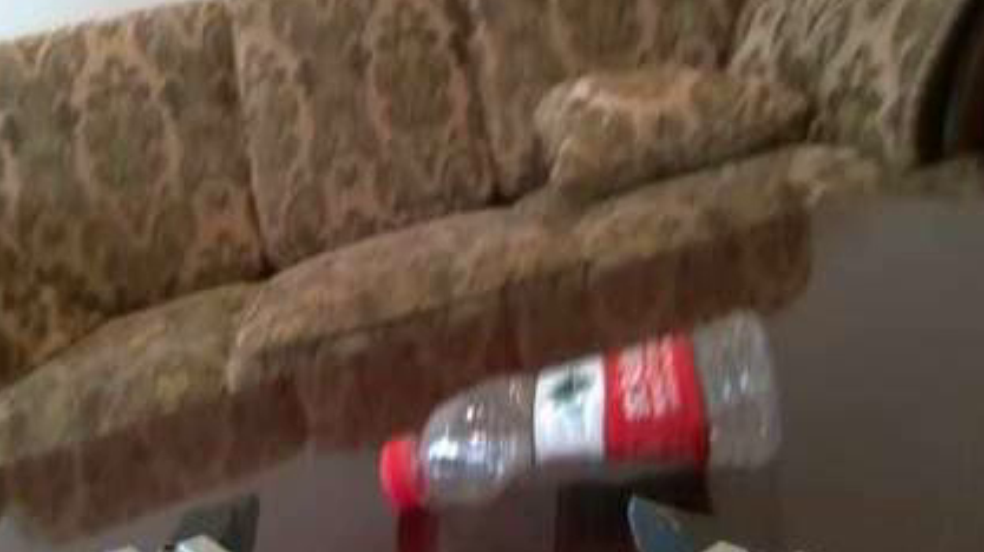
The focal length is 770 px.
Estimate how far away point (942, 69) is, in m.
1.17
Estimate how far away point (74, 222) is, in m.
1.69
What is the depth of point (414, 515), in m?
0.47
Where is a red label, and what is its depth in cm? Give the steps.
Location: (657, 406)
Endpoints: (605, 401), (702, 401)
Apparent size = 702 - 605 = 97 px
Real size ≈ 5.0 cm
Depth = focal length · real size / apparent size = 770 · 5.0 / 97 = 39.7 cm
